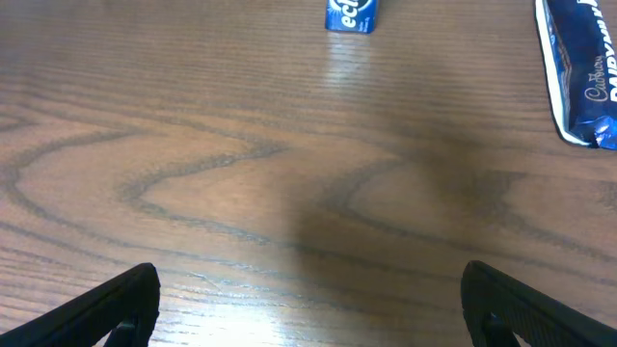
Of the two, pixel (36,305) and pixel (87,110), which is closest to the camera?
pixel (36,305)
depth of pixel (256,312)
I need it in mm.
182 millimeters
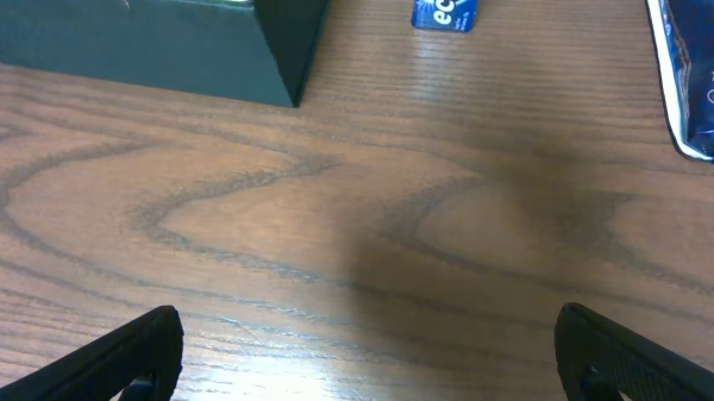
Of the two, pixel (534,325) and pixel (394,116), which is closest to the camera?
pixel (534,325)
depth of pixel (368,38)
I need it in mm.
241 millimeters
